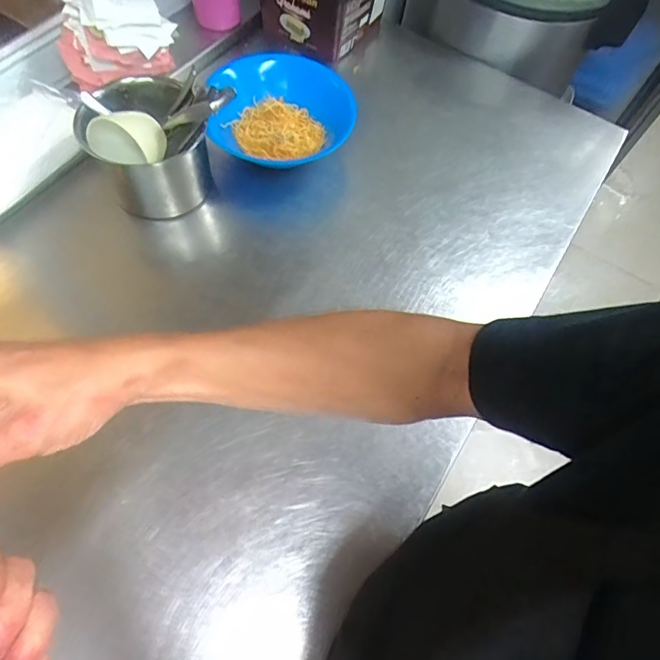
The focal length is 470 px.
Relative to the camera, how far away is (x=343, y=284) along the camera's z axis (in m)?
0.640

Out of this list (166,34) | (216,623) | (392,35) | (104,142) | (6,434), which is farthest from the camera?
(392,35)

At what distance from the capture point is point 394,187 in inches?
28.33

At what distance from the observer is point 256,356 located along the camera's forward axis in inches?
12.27

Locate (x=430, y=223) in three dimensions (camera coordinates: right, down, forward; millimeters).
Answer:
(148, -156, 697)

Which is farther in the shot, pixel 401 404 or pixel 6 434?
pixel 401 404

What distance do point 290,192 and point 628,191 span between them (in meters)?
1.935

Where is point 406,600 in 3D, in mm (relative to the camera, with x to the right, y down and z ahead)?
(55, 194, 340)

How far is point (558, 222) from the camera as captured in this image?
71.4cm

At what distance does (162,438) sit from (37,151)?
419 mm

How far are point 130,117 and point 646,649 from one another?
66.9 cm

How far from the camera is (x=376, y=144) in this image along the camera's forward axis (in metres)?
0.794

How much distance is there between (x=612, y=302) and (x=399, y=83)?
4.100 feet

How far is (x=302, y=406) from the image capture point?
1.092 feet

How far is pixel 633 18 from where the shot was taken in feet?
2.681

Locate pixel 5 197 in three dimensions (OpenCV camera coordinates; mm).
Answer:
(-419, -171, 614)

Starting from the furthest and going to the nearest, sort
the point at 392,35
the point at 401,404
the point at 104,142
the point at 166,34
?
the point at 392,35, the point at 166,34, the point at 104,142, the point at 401,404

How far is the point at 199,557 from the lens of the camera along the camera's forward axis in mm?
482

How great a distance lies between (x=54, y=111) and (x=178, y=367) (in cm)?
55.4

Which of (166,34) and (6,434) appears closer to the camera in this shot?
(6,434)

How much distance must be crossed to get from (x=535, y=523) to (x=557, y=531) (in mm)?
22

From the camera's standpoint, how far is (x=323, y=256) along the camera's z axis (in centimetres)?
66.1

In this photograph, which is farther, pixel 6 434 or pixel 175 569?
pixel 175 569
